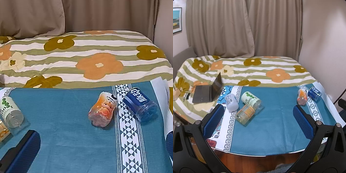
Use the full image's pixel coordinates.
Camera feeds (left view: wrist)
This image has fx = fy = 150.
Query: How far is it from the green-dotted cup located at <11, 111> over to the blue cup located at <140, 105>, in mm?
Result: Just about 358mm.
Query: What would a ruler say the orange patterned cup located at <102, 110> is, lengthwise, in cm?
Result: Around 10.0cm long.
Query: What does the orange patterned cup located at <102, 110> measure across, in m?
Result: 0.056m
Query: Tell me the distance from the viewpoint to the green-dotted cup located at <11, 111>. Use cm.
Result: The camera is 36.5cm from the green-dotted cup located at <11, 111>.
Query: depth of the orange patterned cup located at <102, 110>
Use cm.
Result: 37.7cm, roughly.
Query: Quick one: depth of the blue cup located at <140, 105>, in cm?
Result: Estimated at 38.7cm.
